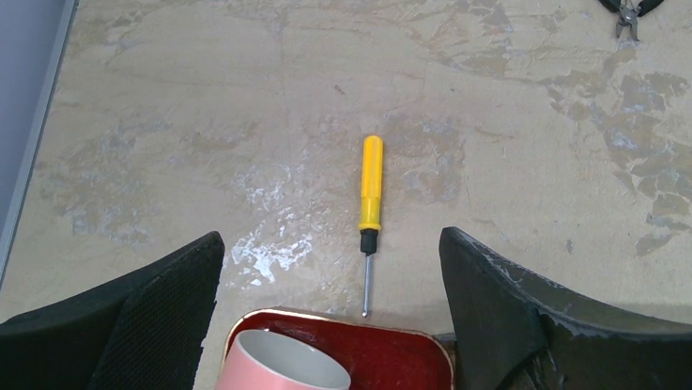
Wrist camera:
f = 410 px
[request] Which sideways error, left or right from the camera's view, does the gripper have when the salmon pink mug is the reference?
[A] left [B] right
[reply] B
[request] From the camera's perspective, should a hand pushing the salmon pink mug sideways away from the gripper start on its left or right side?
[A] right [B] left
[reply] A
